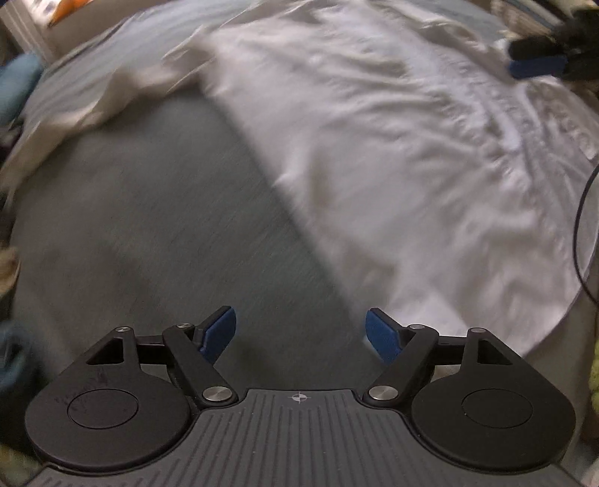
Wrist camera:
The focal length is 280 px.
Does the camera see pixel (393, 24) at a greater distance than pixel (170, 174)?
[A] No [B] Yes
B
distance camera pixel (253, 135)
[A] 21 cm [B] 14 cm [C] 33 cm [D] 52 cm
A
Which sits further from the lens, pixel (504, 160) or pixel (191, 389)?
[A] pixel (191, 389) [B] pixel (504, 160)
B
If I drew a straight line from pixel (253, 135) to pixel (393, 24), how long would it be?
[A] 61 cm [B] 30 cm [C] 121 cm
B
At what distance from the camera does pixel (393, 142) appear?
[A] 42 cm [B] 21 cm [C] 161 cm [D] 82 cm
B
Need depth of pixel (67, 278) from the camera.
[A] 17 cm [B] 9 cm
A
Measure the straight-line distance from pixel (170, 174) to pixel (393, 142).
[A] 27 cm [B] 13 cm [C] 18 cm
C
